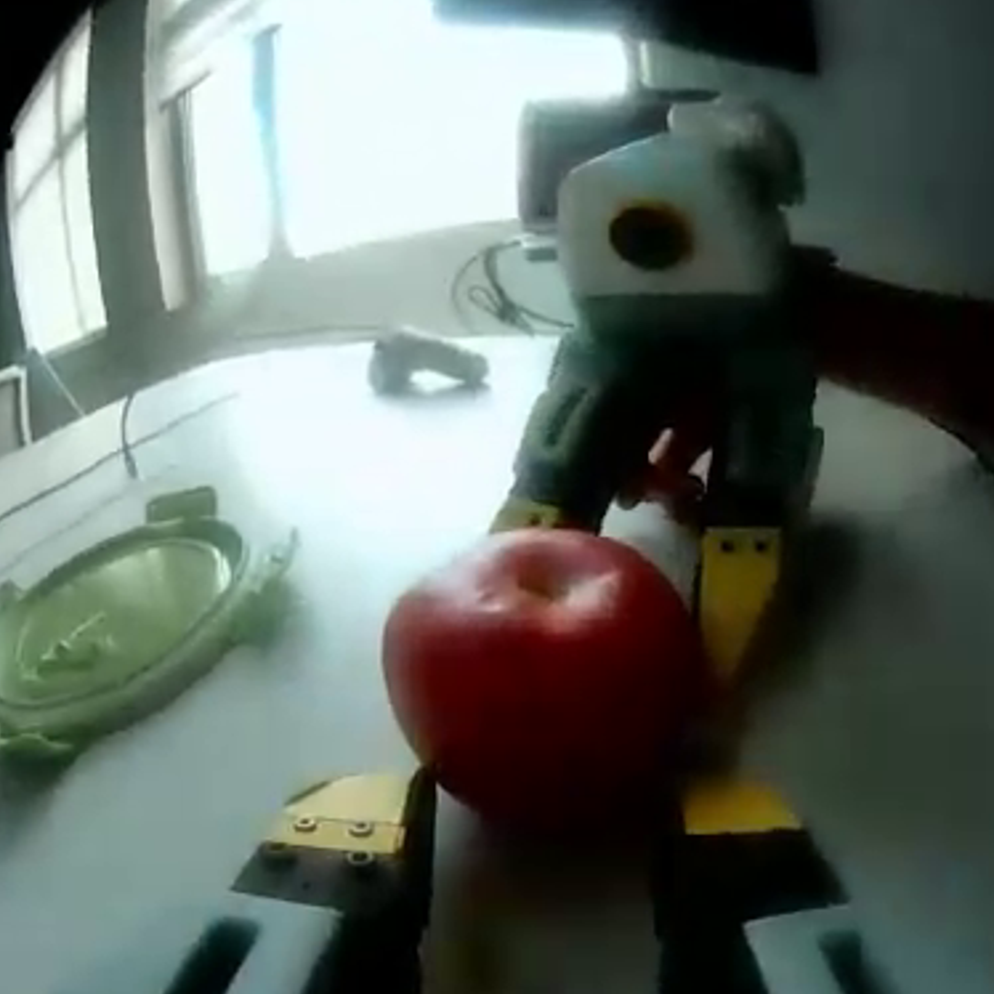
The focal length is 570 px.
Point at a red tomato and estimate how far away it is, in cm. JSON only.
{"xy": [540, 657], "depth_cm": 9.6}
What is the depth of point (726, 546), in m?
0.146
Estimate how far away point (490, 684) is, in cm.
9.5
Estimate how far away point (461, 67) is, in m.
0.982
